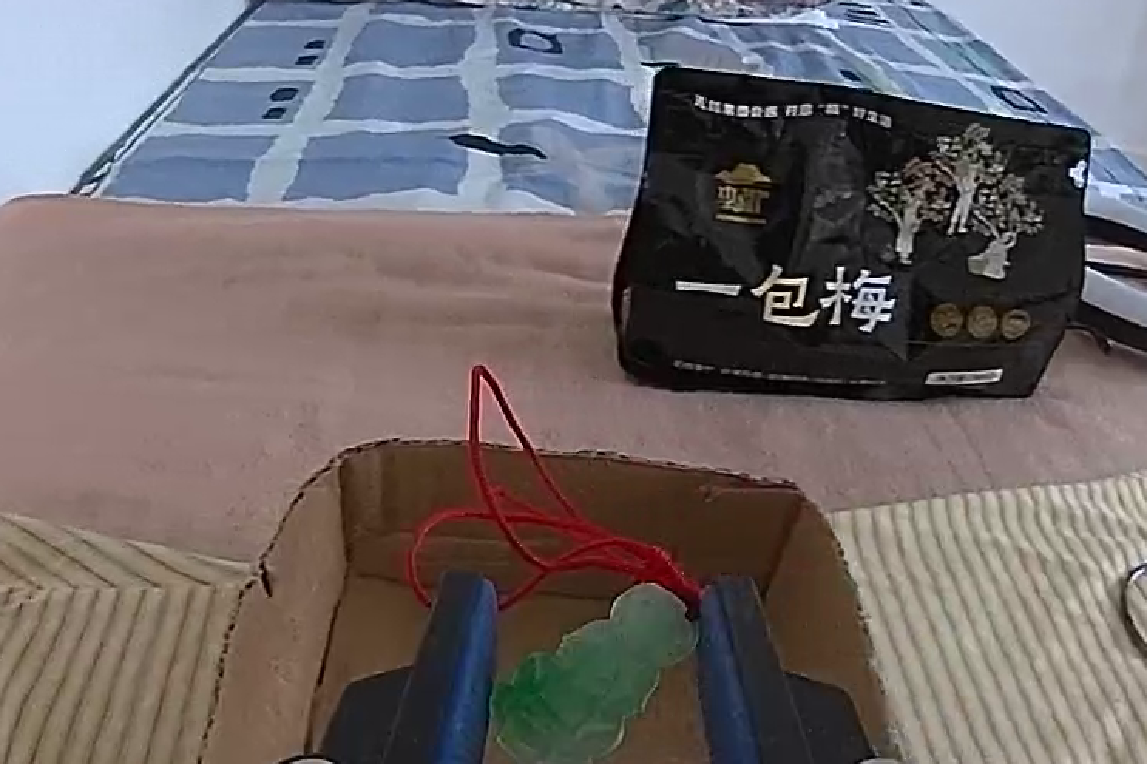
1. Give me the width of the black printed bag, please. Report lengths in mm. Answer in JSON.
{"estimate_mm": 149}
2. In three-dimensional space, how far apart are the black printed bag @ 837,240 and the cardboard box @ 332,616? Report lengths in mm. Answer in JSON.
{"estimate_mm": 284}
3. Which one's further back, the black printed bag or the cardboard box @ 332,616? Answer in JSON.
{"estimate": "black printed bag"}
